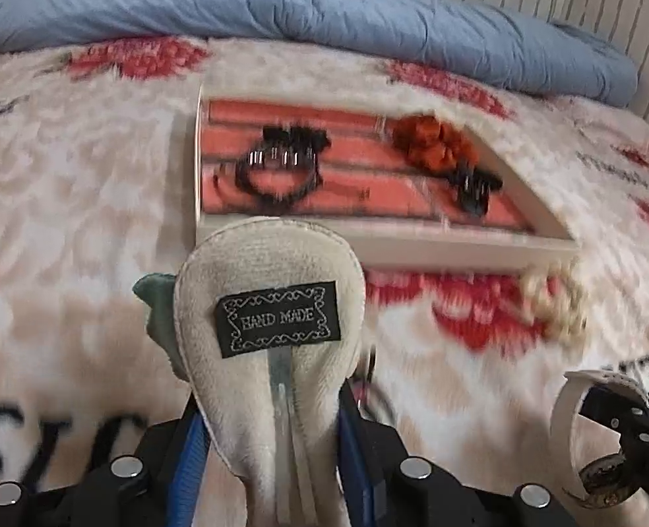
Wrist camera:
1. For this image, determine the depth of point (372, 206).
approx. 333 mm
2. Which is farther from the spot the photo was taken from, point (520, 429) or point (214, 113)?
point (214, 113)
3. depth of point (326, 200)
approx. 324 mm
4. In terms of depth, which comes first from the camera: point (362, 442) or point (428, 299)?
point (362, 442)
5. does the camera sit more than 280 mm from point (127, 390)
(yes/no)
no
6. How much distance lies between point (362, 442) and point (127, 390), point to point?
approx. 137 mm
